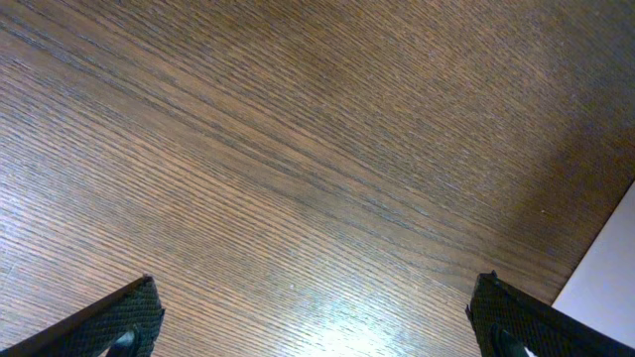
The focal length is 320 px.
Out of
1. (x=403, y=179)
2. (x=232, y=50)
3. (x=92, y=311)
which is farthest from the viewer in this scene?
(x=403, y=179)

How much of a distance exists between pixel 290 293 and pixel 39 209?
115 millimetres

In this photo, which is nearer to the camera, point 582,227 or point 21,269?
point 21,269

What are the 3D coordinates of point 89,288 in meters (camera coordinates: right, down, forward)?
(-0.103, 0.049, 0.143)

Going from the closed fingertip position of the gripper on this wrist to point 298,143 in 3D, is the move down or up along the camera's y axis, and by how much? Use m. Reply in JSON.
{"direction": "up", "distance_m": 0.050}

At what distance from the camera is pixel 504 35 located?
6.03 inches

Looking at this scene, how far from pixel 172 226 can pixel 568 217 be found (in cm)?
20.9

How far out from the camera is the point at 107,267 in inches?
5.62

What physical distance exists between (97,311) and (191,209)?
7.5 cm

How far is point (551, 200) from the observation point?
17.5 cm

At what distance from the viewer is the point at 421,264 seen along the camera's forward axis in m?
0.169

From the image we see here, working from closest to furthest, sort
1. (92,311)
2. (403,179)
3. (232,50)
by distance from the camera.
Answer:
(92,311) → (232,50) → (403,179)

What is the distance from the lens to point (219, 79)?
0.136 metres

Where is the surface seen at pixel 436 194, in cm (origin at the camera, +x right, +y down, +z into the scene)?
(5.9, 0.8, 16.3)

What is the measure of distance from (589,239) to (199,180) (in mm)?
216

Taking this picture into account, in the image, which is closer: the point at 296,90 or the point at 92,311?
the point at 92,311

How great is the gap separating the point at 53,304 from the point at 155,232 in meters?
0.055

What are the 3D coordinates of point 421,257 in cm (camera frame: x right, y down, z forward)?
(5.4, 4.1, 16.8)

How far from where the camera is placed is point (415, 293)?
17.2 centimetres

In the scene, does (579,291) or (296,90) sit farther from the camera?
(579,291)

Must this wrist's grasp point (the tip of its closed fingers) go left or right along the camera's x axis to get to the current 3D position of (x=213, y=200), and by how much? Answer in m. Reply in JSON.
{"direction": "left", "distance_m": 0.046}

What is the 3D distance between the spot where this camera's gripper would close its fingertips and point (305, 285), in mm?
68

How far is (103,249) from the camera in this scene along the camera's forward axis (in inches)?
5.55

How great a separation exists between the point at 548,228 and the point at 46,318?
0.836 feet

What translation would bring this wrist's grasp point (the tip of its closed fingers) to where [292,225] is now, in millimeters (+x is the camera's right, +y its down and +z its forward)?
(-12, -12, 58)

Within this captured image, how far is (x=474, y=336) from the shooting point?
18.4cm

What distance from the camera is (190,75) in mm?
134
